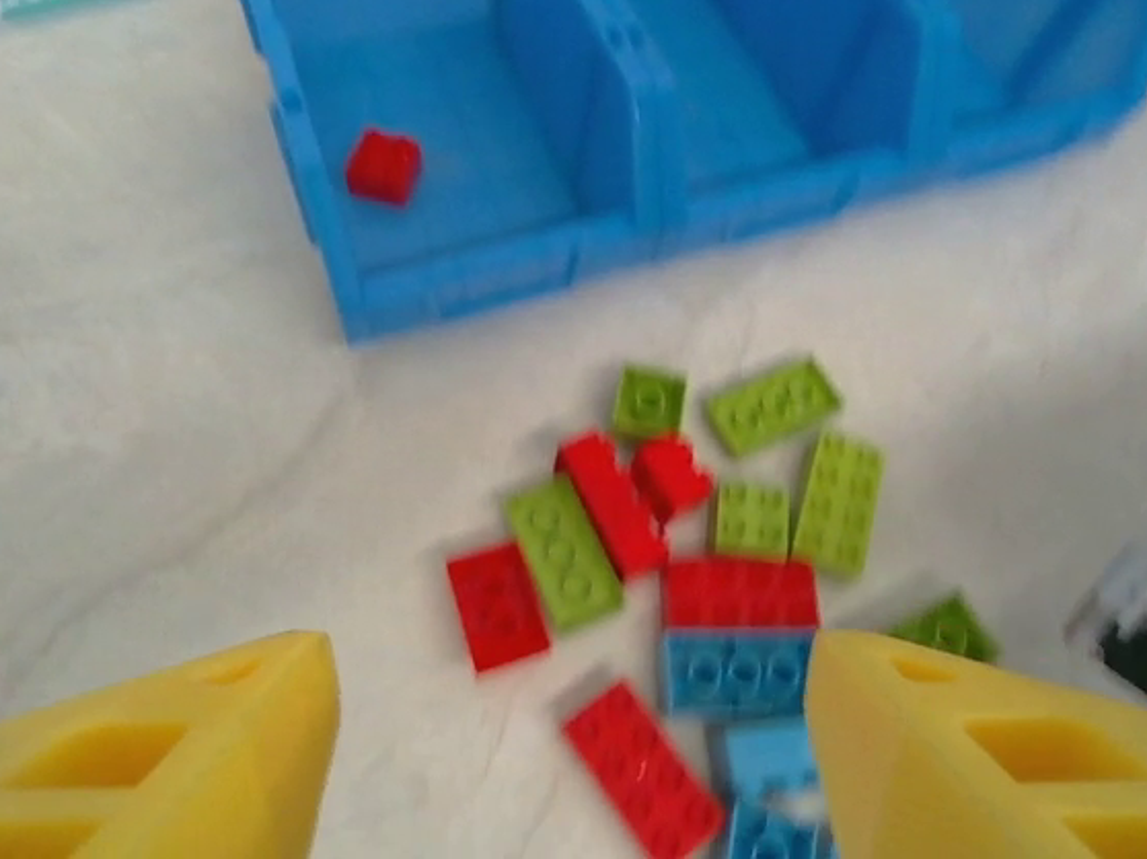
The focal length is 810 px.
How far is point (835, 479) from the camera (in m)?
0.365
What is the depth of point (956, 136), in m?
0.425
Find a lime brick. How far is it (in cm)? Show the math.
Position in the image: (580, 590)
Opposite edges: (532, 487), (594, 619)
Apparent span = √((594 − 532)² + (619 − 487)²) = 146 px
Physical span ≈ 6.2 cm
Depth = focal length × physical span / apparent span = 810 × 6.2 / 146 = 34.4 cm
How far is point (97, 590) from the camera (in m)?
0.332
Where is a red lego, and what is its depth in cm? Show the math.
Position in the image: (671, 812)
Opposite edges: (611, 801), (674, 752)
Apparent span = √((674 − 611)² + (801 − 752)²) = 80 px
Physical span ≈ 3.0 cm
Depth = focal length × physical span / apparent span = 810 × 3.0 / 80 = 30.4 cm
